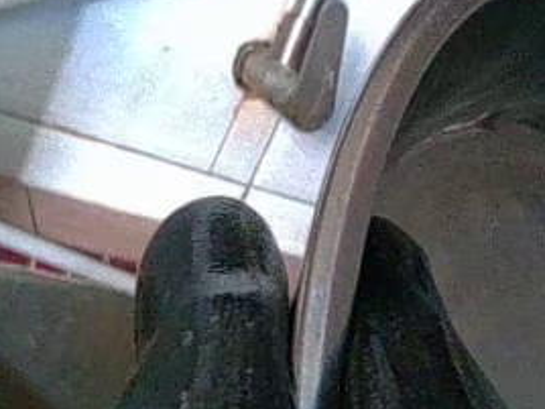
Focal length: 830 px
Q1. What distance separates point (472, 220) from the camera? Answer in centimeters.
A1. 16.1 centimeters

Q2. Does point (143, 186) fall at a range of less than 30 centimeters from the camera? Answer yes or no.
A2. No

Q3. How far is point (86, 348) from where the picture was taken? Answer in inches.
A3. 15.9 inches

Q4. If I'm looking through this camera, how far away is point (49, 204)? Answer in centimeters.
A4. 44.0 centimeters

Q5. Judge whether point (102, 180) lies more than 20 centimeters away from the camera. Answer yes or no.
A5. Yes

